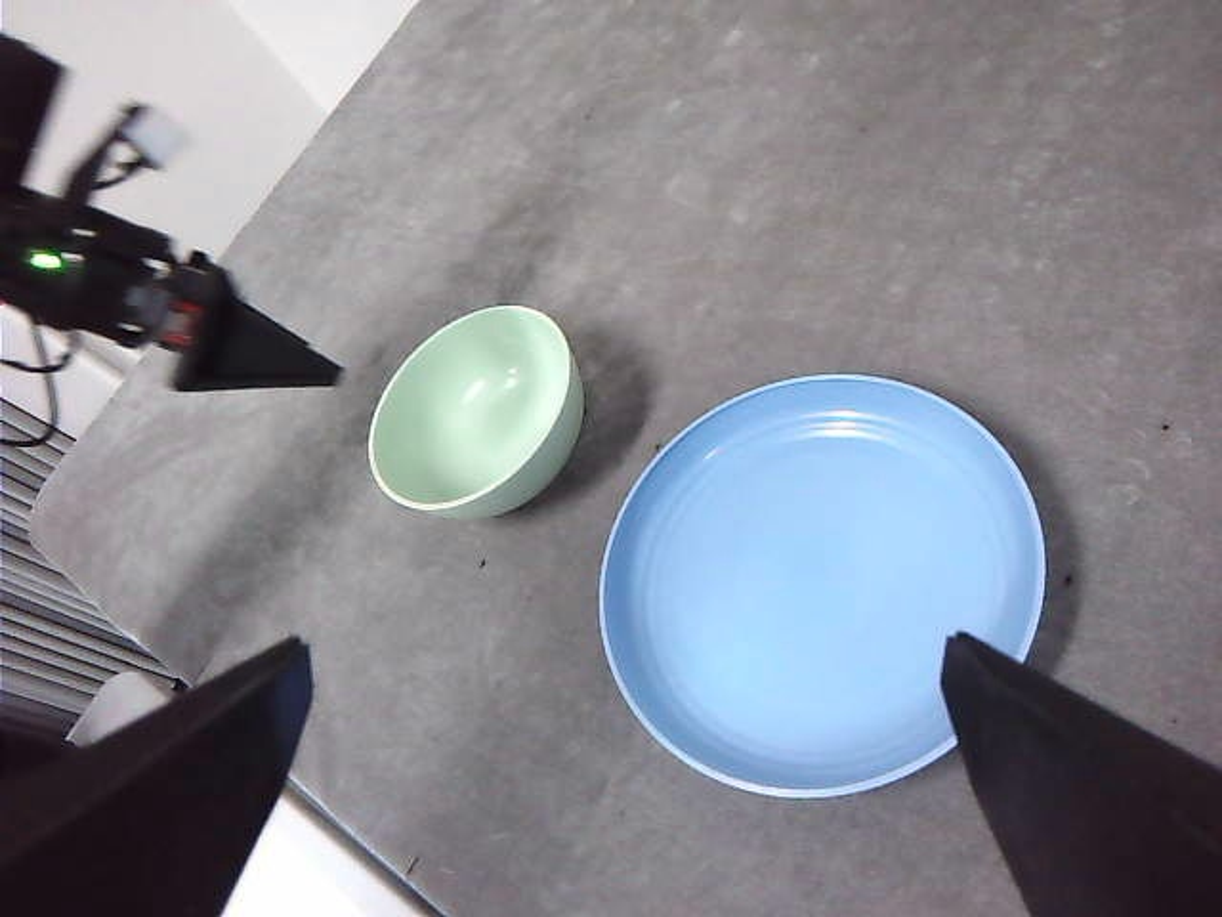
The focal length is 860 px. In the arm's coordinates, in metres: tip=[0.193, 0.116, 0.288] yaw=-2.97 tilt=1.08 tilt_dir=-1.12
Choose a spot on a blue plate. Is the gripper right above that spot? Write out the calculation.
Blue plate: at (825, 579)
Going straight down, the gripper lands: below the image
Gap right in the image ~ -0.026 m
Gap up in the image ~ 0.142 m
Image right, in the arm's axes = (cos(yaw), sin(yaw)) = (cos(-2.97), sin(-2.97)) = (-0.985, -0.171)
Image up, in the arm's axes = (-sin(yaw), cos(yaw)) = (0.171, -0.985)
Move = gap right * image right + gap up * image up = -0.026 * (-0.985, -0.171) + 0.142 * (0.171, -0.985) = (0.050, -0.135) m
Goal = tip + move = (0.193, 0.116) + (0.050, -0.135) = (0.243, -0.019) m
Distance to move = sqrt(0.050**2 + (-0.135)**2) = 0.144 m
Lined up (within 0.02 m)? 0.144 >= 0.02, so no
